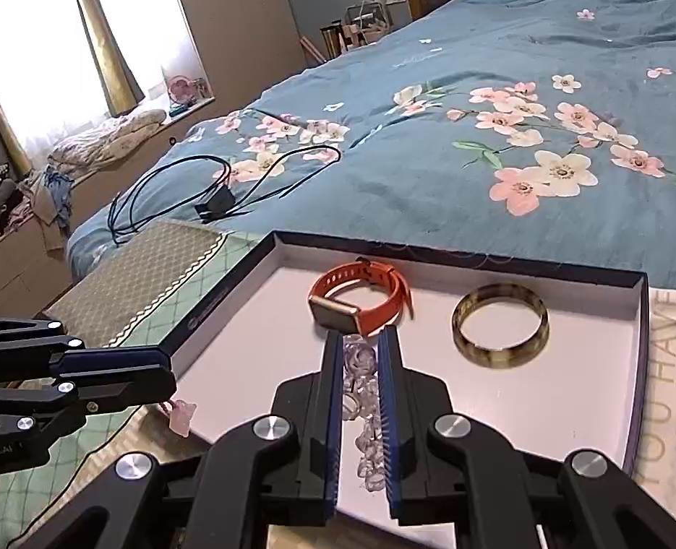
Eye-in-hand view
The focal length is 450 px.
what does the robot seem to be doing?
picking up or placing a beaded item at the box
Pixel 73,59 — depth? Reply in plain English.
Looking through the camera, pixel 73,59 is about 77.5 in away.
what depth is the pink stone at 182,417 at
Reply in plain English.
The z-distance from the camera to the pink stone at 182,417 is 9.2 in.
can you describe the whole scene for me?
it's a bedroom with a bed covered in blue bedding with pink and white flowers, and a black cable lying on it. in front is a shallow box with a white inside and dark rim, holding a red-strapped watch and a mottled bangle, while a black gripper has some clear pinkish beads between its jaws. a bright window with a curtain and a sill piled with fabric are off to the left.
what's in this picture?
a black gripper is holding a clear, pale pink beaded item over a shallow white box with a red-strapped watch and a patterned bangle in it, next to a bed.
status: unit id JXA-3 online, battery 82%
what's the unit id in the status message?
JXA-3
